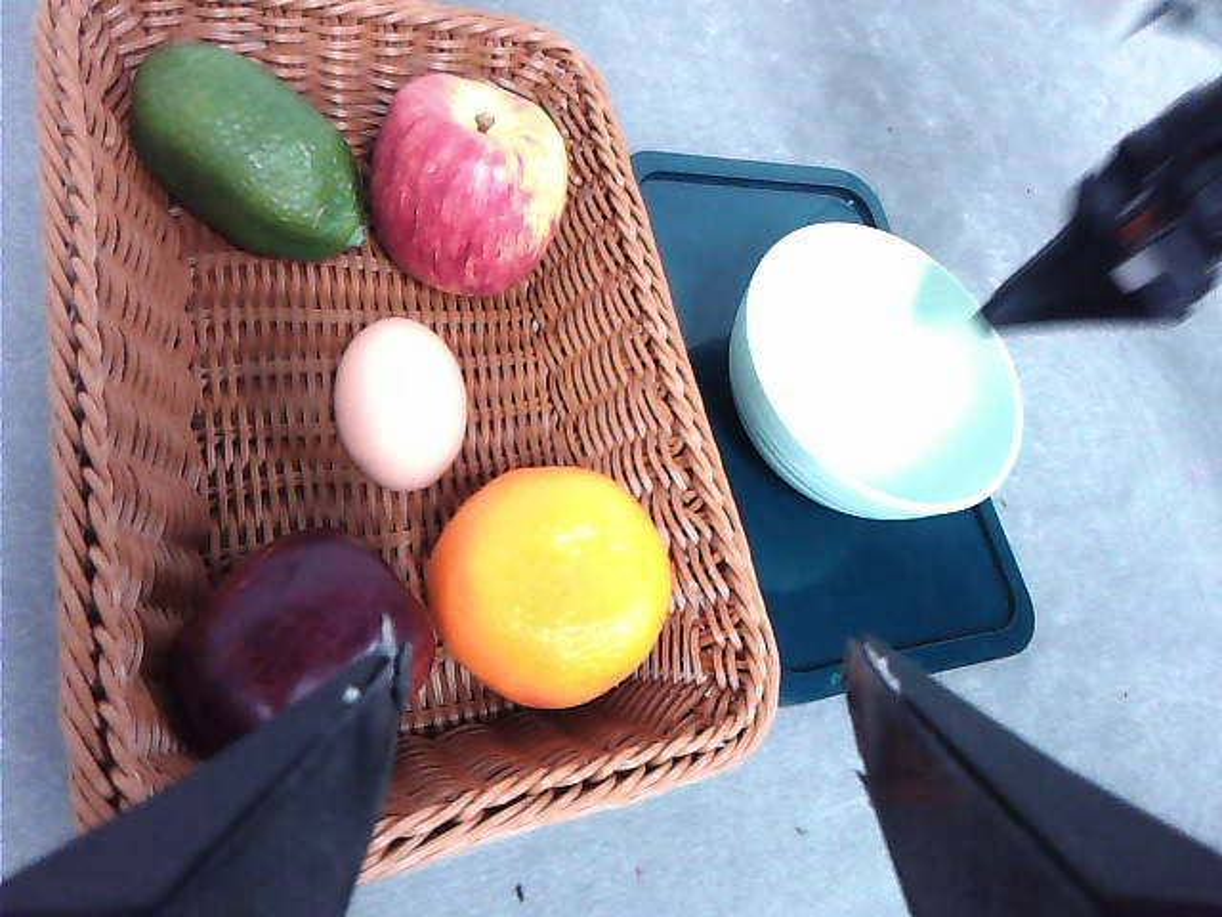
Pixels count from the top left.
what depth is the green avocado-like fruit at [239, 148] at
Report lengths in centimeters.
28.4cm
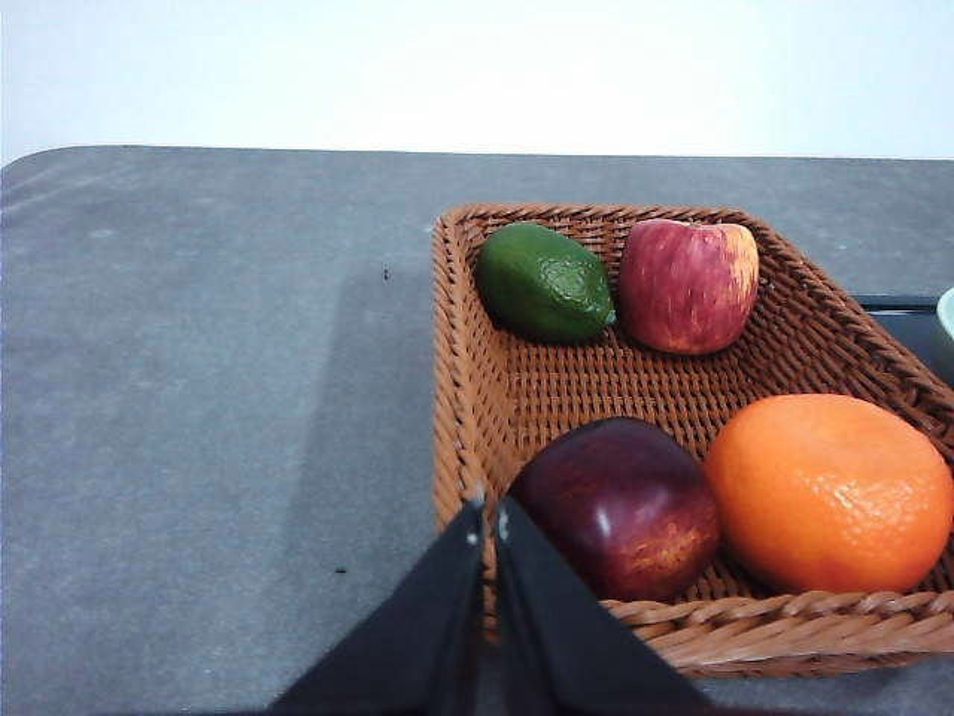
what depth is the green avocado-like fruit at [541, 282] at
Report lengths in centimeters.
34.8cm
